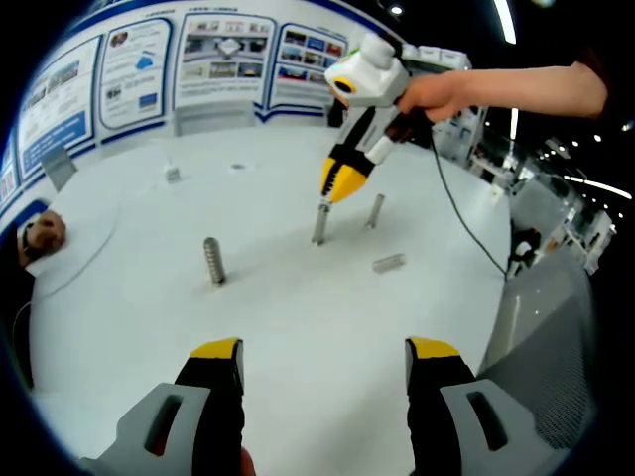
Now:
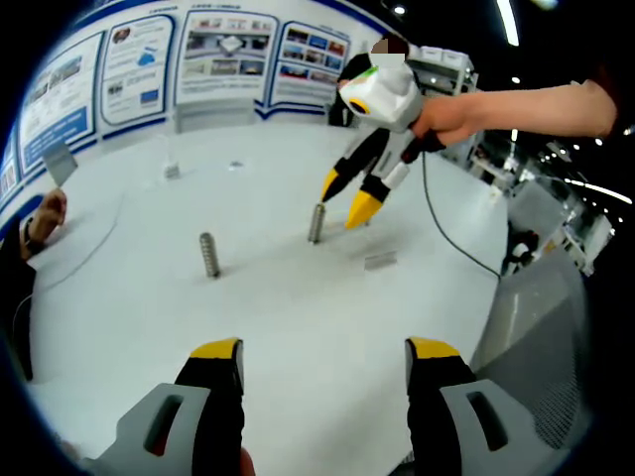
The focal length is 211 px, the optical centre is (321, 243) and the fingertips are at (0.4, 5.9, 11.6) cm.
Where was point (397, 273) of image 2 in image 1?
[402, 274]
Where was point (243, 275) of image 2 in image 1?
[248, 280]
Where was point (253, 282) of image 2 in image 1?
[258, 287]
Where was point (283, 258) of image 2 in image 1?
[287, 261]
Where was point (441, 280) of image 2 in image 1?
[447, 280]
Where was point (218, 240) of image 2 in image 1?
[223, 245]
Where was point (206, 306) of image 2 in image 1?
[211, 314]
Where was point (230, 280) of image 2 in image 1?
[235, 285]
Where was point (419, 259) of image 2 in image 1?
[424, 259]
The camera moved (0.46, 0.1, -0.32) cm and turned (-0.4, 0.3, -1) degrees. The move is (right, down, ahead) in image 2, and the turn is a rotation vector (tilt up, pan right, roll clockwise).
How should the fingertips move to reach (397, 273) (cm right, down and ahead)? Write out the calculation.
Same point in image 1: (402, 274)
Lens distortion: small
With the camera's turn undone = (402, 274) rotated by (0.4, -0.3, 1) degrees = (400, 274)
Shift in x = 400 - 397 = 3 px, too small to triangulate
Depth ≈ 27.7 cm
Right of the camera ≈ 10.5 cm
Down from the camera ≈ 4.2 cm
From the fingertips = (right, down, depth) - fingertips = (10.5, 4.2, 27.7) - (0.4, 5.9, 11.6) = (10.1, -1.7, 16.1) cm
Between the fingers? no
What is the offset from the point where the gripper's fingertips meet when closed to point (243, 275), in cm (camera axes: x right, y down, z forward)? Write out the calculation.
Same point in image 1: (248, 280)
Lens distortion: small
With the camera's turn undone = (248, 280) rotated by (0.4, -0.3, 1) degrees = (246, 277)
Shift in x = 246 - 243 = 3 px, too small to triangulate
Depth ≈ 22.9 cm
Right of the camera ≈ -8.9 cm
Down from the camera ≈ 3.7 cm
From the fingertips = (right, down, depth) - fingertips = (-8.9, 3.7, 22.9) - (0.4, 5.9, 11.6) = (-9.3, -2.2, 11.3) cm
Between the fingers? no
